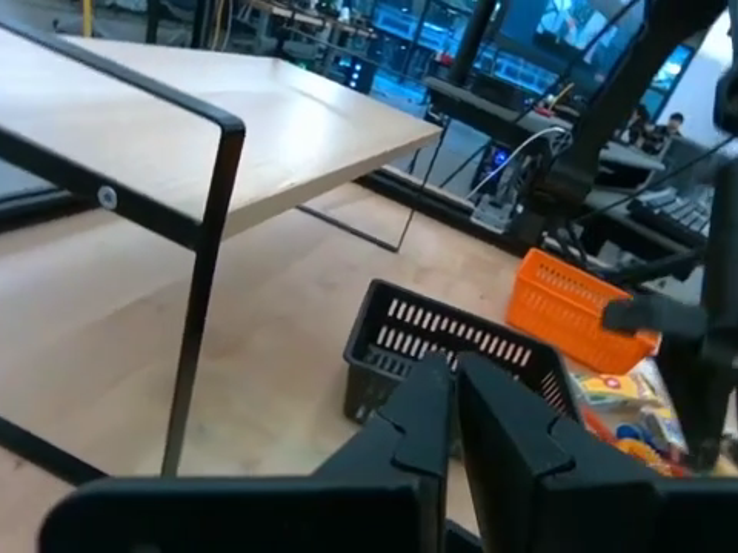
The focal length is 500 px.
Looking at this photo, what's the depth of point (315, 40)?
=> 371.3 cm
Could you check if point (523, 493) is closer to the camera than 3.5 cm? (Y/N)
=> N
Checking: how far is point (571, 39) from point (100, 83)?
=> 116.6 cm
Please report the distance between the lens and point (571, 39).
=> 113.4 cm
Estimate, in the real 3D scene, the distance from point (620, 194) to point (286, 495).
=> 118.2 cm
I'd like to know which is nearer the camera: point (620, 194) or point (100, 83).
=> Point (100, 83)
